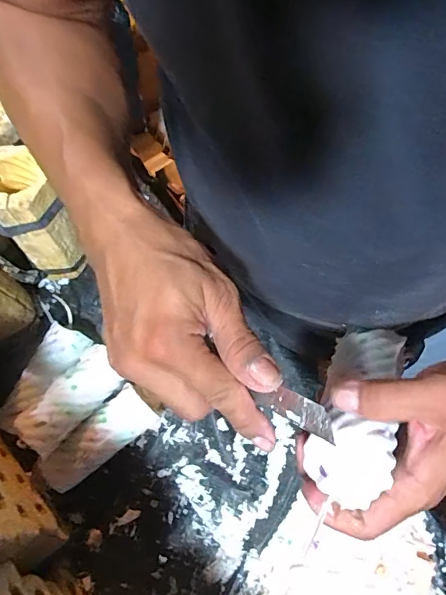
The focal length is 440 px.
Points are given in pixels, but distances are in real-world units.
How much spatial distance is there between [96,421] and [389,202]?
40.5cm

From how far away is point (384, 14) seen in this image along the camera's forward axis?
0.168 metres

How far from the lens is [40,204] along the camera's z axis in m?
0.492

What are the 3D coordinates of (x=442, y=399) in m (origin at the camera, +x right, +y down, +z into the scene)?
(0.115, 0.054, 0.219)

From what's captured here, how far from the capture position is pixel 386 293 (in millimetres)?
286

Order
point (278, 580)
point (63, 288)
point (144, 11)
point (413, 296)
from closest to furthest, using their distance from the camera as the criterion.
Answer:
point (144, 11) → point (413, 296) → point (278, 580) → point (63, 288)

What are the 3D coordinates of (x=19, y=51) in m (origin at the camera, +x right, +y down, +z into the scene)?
(-0.145, -0.175, 0.340)

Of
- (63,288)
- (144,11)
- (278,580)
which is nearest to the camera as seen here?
(144,11)

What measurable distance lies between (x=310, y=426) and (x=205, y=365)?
0.065m

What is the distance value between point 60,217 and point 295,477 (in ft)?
1.336

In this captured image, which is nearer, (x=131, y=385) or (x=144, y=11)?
(x=144, y=11)

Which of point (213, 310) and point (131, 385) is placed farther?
point (131, 385)

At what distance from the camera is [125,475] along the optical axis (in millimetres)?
519

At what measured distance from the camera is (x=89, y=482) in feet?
1.676

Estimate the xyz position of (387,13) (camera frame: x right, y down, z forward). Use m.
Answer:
(0.062, -0.105, 0.168)

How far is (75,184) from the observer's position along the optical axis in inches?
11.30

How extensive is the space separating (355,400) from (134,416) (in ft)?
1.097

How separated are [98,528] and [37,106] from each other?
1.421ft

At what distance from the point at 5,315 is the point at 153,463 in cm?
24.5

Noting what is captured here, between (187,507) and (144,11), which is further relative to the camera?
(187,507)

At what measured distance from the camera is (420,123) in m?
0.198

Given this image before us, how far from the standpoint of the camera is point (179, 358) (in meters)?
0.228

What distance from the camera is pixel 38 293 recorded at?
0.605m
